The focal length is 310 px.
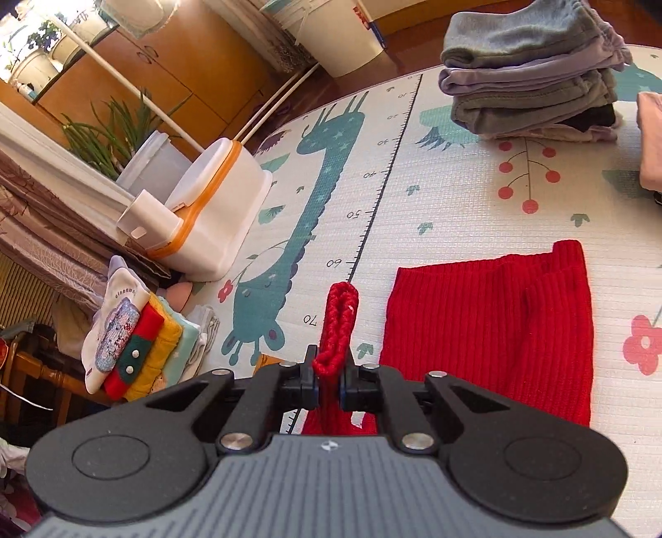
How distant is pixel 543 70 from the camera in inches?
8.97

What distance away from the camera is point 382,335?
1.251 ft

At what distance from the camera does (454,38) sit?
0.995 ft

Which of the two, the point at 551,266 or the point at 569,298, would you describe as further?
the point at 551,266

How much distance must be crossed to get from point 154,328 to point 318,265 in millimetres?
312

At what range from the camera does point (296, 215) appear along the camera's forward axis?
0.66 meters

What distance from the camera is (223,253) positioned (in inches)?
28.79

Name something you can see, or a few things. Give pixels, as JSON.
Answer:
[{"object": "sleeve", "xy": [337, 327]}]

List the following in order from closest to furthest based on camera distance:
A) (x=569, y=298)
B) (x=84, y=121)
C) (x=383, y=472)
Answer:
(x=383, y=472)
(x=569, y=298)
(x=84, y=121)

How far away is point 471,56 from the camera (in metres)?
0.29

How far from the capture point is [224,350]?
0.58 meters

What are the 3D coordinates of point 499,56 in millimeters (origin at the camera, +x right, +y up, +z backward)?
(213, 277, -262)

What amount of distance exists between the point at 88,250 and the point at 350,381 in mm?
850

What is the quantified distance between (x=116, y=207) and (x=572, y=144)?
1.03 metres

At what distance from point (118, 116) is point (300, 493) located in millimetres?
1403

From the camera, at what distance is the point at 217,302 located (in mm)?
689

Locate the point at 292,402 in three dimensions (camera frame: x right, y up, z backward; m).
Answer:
(-0.011, -0.038, -0.092)

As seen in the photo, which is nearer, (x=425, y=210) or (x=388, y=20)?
(x=425, y=210)
